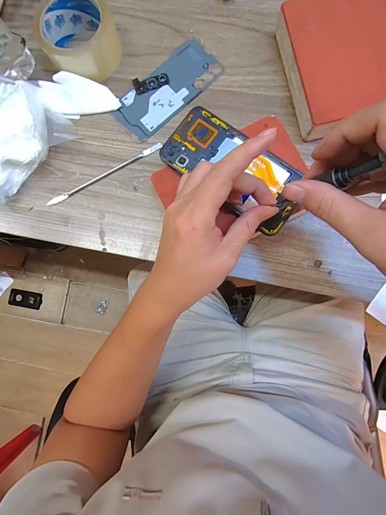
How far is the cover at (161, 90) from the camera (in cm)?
34.5
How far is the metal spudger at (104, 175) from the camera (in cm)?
33.9
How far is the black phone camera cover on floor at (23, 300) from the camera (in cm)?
111.5
